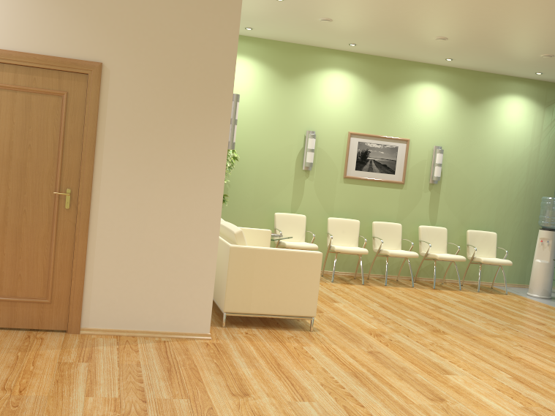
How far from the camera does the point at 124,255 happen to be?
510 cm

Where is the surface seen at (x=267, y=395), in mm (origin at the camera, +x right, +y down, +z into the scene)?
(-65, 1197, 4098)

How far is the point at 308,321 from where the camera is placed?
6.43 meters

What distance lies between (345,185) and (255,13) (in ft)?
10.0

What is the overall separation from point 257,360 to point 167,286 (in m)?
0.96

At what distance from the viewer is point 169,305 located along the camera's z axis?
522cm

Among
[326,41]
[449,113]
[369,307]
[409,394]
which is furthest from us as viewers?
[449,113]

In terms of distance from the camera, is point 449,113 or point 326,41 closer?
point 326,41

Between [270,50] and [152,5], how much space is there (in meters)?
4.55

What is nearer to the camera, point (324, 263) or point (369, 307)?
point (369, 307)

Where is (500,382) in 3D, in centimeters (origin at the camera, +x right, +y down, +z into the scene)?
(171, 134, 501)

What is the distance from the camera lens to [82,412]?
3486 mm

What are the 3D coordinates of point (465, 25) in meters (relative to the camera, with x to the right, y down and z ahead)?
(2.18, -2.11, 7.66)

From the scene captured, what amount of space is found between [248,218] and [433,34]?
356 cm

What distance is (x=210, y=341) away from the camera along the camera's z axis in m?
5.25

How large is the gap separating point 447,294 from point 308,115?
3.25 m

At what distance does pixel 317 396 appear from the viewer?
419cm

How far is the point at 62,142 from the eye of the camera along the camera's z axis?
194 inches

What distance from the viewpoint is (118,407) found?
3620 mm

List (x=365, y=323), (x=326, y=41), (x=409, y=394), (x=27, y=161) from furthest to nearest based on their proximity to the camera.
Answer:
1. (x=326, y=41)
2. (x=365, y=323)
3. (x=27, y=161)
4. (x=409, y=394)

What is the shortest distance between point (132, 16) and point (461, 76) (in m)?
6.57

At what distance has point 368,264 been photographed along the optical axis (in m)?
10.1

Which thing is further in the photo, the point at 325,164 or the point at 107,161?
the point at 325,164
